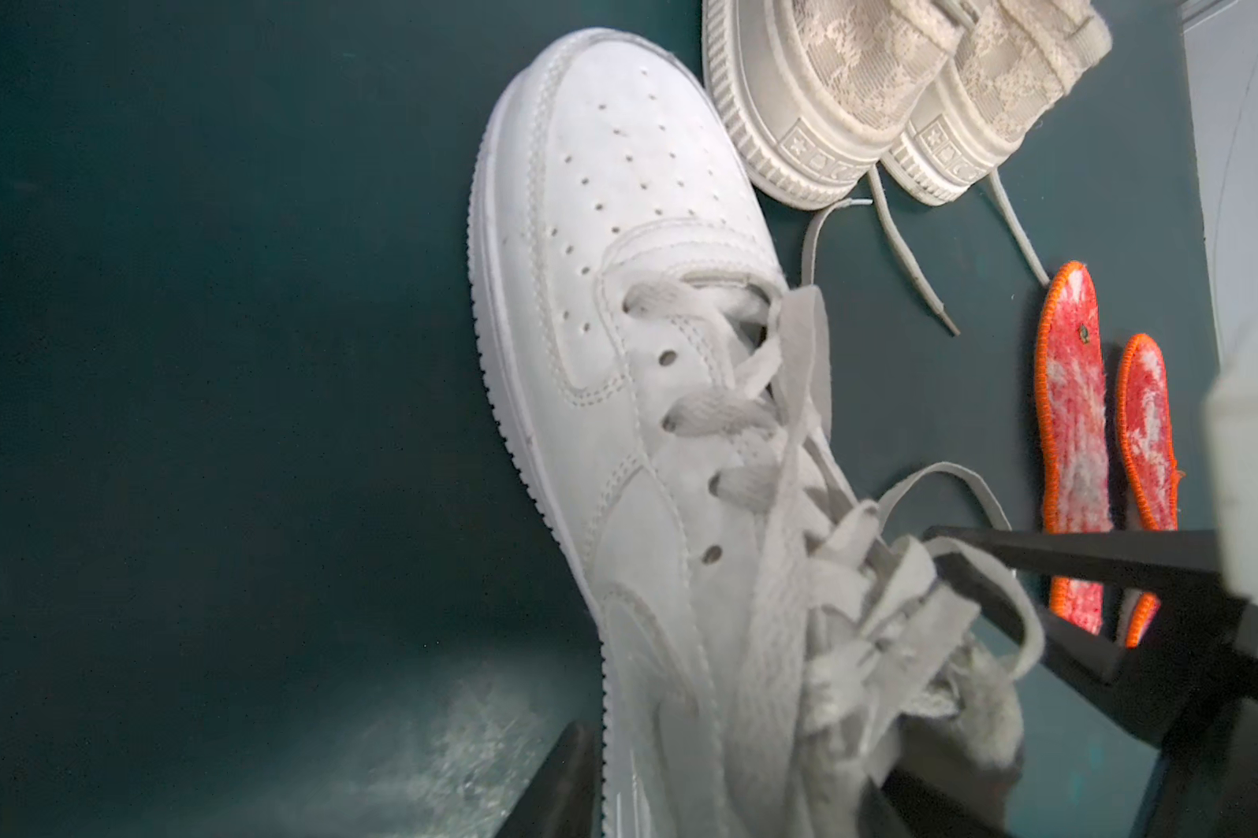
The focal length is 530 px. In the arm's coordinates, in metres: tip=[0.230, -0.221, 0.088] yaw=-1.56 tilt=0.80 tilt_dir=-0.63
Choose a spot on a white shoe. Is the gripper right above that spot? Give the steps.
White shoe: at (1032, 47)
Where the gripper would land: (704, 761)
Offset right in the picture ~ 0.151 m
Offset up in the picture ~ 0.215 m
Picture right, in the arm's axes = (cos(yaw), sin(yaw)) = (cos(-1.56), sin(-1.56)) = (0.011, -1.000)
Picture up, in the arm's axes = (-sin(yaw), cos(yaw)) = (1.000, 0.011)
Move = offset right * picture right + offset up * picture up = 0.151 * (0.011, -1.000) + 0.215 * (1.000, 0.011) = (0.217, -0.149) m
New position = tip + move = (0.230, -0.221) + (0.217, -0.149) = (0.447, -0.370) m
Distance to move = sqrt(0.217**2 + (-0.149)**2) = 0.263 m
Lined up (within 0.02 m)? 0.263 >= 0.02, so no
